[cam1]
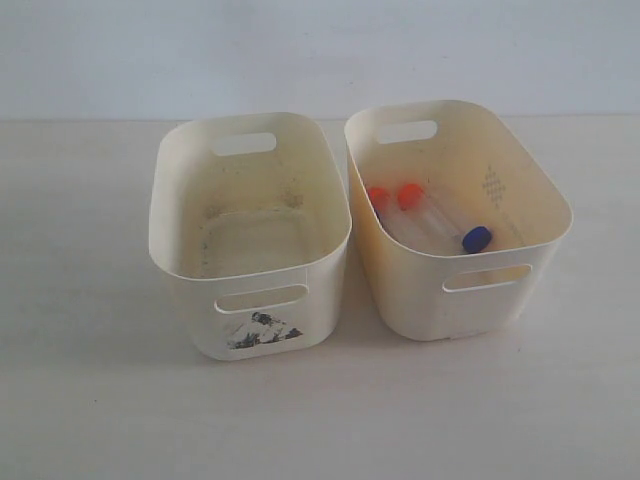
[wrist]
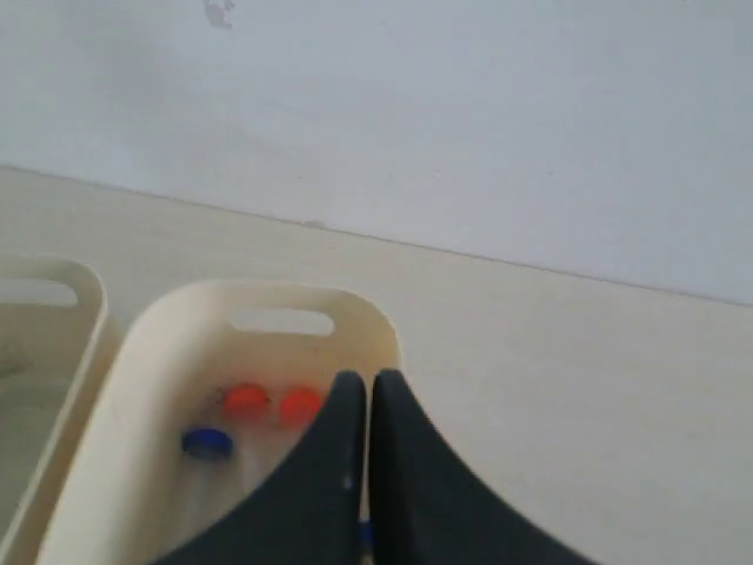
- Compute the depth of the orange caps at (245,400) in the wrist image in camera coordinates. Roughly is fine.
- 48 centimetres
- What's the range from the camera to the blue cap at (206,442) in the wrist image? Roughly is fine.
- 45 centimetres
